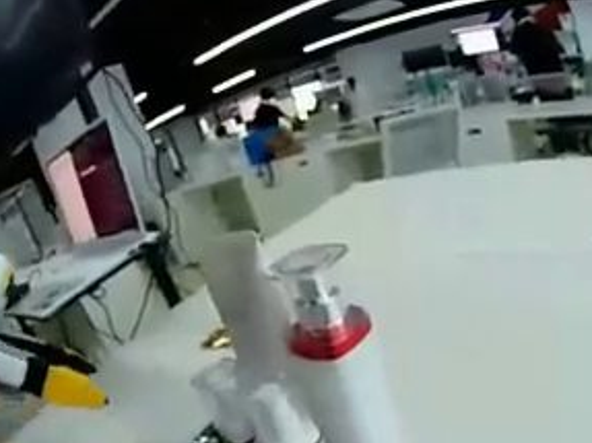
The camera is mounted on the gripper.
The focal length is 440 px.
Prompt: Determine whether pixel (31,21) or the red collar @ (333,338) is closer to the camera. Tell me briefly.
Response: The red collar @ (333,338), by the look of it.

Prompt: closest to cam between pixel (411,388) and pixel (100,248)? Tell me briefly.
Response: Pixel (411,388) is the nearer one.

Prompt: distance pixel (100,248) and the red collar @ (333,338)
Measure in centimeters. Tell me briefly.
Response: They're about 75.0 centimeters apart.

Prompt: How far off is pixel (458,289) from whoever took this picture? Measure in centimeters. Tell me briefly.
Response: 48.7 centimeters.

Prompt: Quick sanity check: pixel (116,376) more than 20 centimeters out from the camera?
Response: Yes

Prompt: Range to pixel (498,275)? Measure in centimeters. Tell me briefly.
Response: I'd say 49.3 centimeters.

